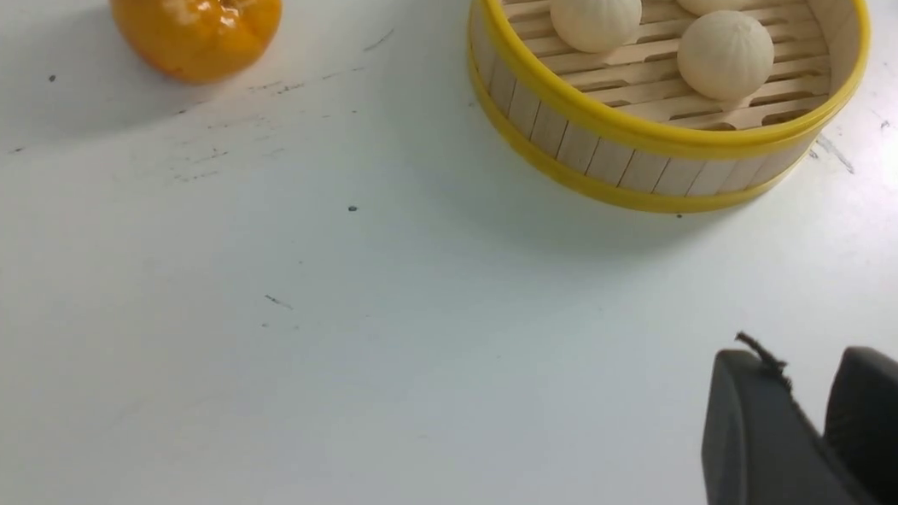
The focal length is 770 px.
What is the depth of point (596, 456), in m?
0.35
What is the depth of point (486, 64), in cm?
41.8
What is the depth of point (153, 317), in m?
0.35
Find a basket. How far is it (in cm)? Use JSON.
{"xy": [664, 151], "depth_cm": 36.9}
